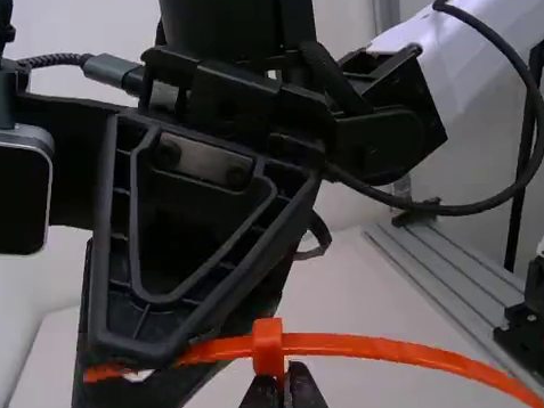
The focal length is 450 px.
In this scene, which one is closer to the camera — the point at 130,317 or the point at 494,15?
the point at 130,317

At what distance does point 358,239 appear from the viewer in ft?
3.065

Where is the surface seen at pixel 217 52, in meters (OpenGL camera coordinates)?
(-0.025, 0.069, -0.207)

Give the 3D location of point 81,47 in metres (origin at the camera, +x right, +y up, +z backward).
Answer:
(-0.317, 0.260, -0.756)

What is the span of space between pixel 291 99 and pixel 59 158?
84 millimetres

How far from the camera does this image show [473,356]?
22.74 inches

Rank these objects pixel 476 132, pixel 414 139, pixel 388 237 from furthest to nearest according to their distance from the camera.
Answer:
pixel 476 132 → pixel 388 237 → pixel 414 139

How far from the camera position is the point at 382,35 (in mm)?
282

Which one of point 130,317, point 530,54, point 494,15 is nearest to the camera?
point 130,317

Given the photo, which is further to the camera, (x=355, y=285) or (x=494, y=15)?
(x=355, y=285)

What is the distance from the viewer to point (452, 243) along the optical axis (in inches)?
31.00

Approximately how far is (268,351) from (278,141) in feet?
0.256

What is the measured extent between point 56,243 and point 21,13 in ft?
1.325

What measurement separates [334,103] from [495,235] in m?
0.896

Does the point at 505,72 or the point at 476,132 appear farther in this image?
the point at 476,132

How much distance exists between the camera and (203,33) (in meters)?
0.205

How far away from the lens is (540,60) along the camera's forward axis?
26.72 inches

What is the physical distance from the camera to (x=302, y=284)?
823 millimetres

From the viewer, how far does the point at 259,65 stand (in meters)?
0.214

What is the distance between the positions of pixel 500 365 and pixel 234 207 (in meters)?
0.541

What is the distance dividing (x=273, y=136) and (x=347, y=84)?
9.4 cm

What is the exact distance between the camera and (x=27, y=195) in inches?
5.82

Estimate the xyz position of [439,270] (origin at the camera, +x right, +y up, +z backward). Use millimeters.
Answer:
(276, -110, -722)
